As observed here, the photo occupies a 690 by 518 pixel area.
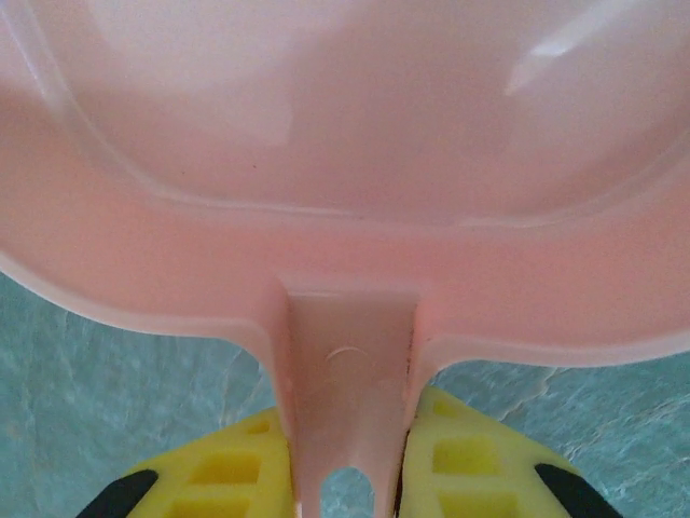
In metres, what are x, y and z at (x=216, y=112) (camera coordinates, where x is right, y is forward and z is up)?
(-0.023, 0.078, 0.027)

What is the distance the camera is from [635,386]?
0.159 meters

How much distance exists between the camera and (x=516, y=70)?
0.074 m

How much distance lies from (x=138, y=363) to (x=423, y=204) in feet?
0.658

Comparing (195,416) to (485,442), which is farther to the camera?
(195,416)

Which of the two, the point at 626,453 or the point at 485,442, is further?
the point at 626,453

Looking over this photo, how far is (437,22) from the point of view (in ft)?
0.233

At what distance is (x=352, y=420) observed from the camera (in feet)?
0.234

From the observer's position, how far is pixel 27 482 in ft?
1.071

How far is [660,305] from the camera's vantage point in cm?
6.1

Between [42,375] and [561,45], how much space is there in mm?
301

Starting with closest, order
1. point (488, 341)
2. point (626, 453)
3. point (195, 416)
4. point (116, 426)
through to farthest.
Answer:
point (488, 341), point (626, 453), point (195, 416), point (116, 426)

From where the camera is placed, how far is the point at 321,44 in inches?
2.87

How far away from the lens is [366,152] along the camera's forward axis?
0.080 metres

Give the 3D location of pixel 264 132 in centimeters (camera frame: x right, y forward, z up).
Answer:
(-1.4, 7.9, 2.4)

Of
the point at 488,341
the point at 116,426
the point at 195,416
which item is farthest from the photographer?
the point at 116,426

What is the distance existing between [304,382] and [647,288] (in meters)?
0.055

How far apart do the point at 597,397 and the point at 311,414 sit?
14.4cm

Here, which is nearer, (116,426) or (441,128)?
(441,128)

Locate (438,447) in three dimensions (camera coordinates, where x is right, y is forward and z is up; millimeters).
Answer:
(16, 68, -30)

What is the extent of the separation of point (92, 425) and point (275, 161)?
10.45 inches

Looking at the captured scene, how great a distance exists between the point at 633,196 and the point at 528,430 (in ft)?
0.454

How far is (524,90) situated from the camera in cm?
7.6
